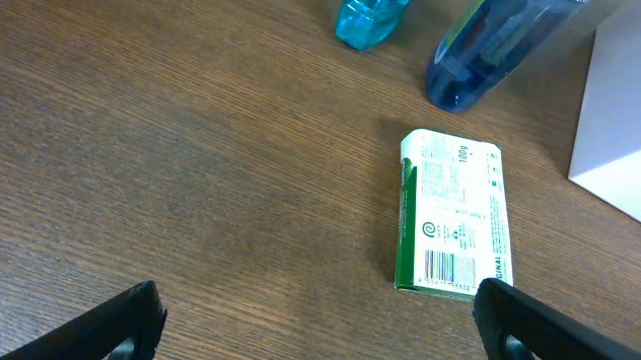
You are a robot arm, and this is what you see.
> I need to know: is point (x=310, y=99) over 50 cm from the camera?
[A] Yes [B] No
B
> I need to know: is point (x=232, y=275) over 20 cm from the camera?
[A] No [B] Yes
A
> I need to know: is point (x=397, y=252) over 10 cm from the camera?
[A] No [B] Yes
B
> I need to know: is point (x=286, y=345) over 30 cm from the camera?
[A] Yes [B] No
B
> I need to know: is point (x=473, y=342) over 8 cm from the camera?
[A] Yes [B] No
A
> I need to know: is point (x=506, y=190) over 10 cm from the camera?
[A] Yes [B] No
A
